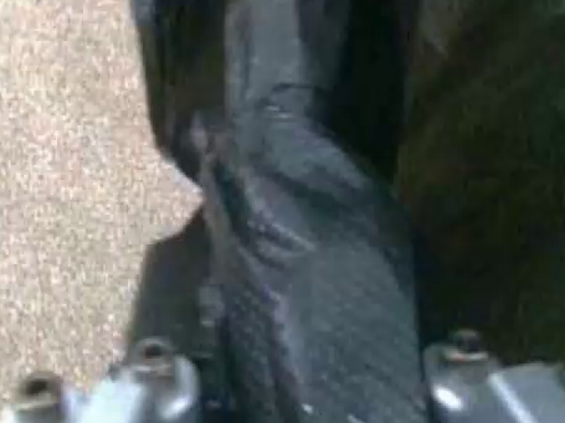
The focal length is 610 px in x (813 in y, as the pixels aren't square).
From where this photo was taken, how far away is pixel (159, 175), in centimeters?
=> 35.3
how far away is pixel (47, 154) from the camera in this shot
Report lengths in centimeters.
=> 33.6
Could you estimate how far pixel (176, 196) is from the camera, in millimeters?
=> 354
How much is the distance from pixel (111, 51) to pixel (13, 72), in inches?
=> 2.3
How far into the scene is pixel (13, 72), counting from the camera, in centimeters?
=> 33.9
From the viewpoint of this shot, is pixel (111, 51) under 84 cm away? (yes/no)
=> yes
